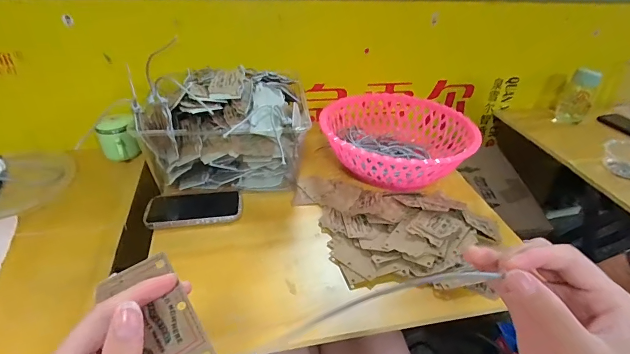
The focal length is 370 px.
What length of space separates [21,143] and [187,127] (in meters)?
0.479

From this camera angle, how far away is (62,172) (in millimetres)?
799

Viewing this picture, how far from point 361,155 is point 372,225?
0.126 meters

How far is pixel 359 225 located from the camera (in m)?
0.617

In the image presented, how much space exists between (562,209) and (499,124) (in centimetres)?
77.7

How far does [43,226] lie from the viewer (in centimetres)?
67.1

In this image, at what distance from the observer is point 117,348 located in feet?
0.615

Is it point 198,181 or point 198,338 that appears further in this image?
point 198,181

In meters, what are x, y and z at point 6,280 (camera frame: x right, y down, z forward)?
(-0.475, 0.159, 0.572)

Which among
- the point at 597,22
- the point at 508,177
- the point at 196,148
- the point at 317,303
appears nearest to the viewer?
the point at 317,303

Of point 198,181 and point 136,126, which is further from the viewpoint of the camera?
point 198,181

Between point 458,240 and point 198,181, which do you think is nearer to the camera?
point 458,240

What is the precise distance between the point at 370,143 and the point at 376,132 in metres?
0.101

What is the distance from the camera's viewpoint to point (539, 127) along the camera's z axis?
3.647 feet

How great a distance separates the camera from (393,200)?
660 millimetres

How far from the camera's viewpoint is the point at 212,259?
55.1 cm

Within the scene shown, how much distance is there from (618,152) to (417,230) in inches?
27.36

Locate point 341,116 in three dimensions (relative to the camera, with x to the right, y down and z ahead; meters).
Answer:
(0.060, -0.138, 0.843)

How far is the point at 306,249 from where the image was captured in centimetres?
59.2

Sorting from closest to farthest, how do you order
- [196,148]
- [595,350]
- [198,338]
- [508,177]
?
[595,350]
[198,338]
[196,148]
[508,177]

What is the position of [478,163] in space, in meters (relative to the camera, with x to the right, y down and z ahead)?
(0.473, -0.038, 1.077)

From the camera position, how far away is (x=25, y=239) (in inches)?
25.21

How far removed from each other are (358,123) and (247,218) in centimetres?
37.6
